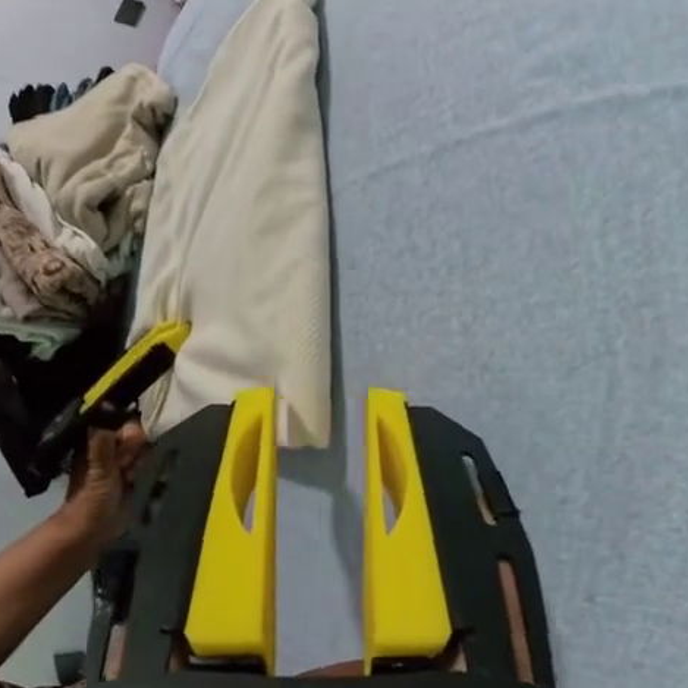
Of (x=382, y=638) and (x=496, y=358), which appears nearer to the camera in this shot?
(x=382, y=638)

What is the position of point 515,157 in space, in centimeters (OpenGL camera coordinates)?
(6.9, 7.7, -15.2)

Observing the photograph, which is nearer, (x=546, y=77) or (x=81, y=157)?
(x=546, y=77)

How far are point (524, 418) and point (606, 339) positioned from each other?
4.0 centimetres

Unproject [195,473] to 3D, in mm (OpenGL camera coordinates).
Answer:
(-33, -28, -84)

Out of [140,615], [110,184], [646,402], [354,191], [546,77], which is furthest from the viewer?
[110,184]

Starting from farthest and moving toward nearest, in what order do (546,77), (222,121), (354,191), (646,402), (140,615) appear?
(222,121), (354,191), (546,77), (646,402), (140,615)

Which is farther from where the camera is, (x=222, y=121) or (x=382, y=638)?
(x=222, y=121)

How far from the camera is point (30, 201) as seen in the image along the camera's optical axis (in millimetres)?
526

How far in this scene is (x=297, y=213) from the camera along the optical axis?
0.759 ft

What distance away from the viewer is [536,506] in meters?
0.129

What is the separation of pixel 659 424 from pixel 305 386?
0.156 metres

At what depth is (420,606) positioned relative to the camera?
2.35 inches

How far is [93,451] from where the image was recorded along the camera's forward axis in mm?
331

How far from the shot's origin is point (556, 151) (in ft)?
0.455

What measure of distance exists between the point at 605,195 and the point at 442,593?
5.37 inches

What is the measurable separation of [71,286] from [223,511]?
0.589 metres

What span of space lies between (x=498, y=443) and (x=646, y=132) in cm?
12.6

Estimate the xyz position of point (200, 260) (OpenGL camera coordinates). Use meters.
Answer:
(-0.115, 0.070, -0.318)

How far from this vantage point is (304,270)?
0.221 meters

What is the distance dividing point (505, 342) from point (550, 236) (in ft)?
0.140

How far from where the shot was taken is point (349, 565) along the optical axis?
0.192m

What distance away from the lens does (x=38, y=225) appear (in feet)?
1.726
